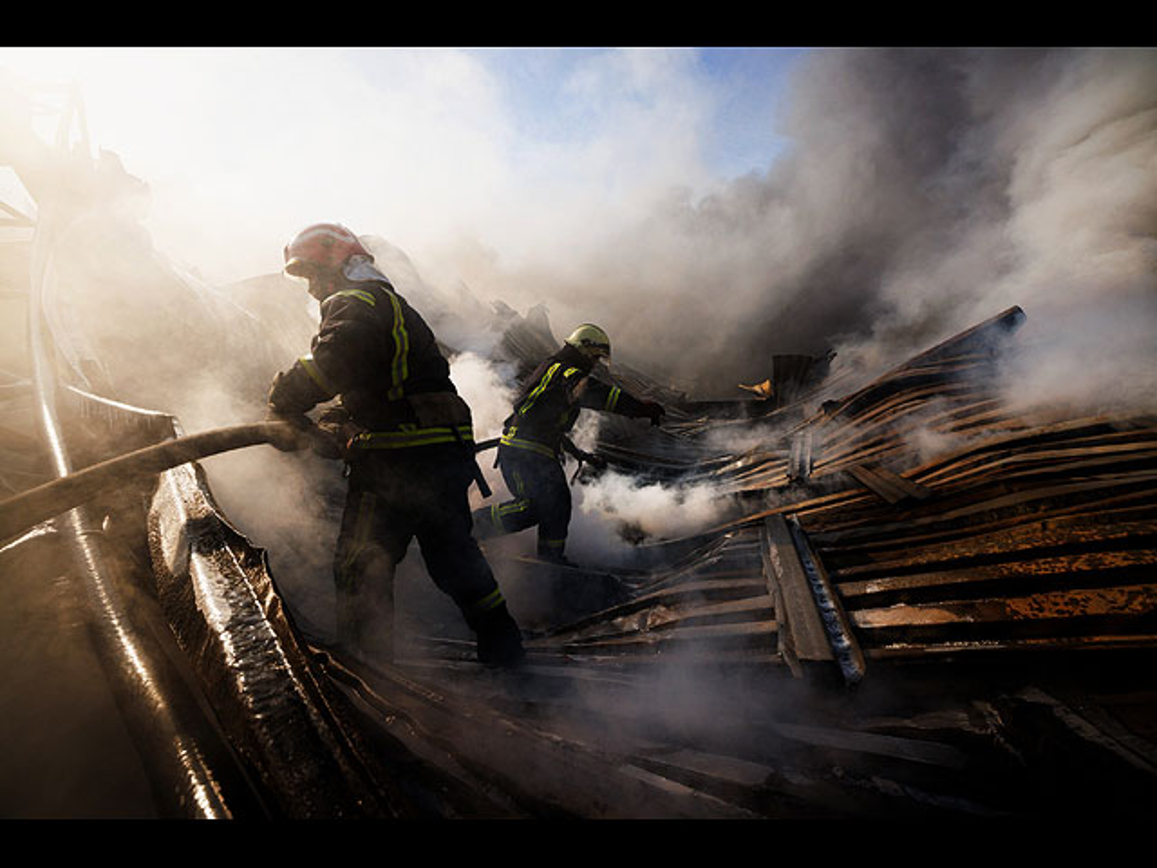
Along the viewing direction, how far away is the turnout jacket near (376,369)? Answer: 1796 mm
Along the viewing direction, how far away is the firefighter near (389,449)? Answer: 1867 mm
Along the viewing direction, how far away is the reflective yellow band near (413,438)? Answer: 1876 mm
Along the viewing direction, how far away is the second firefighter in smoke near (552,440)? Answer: 3127 mm
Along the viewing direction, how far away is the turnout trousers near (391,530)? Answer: 1957 mm
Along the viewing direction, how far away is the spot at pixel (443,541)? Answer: 1873 mm
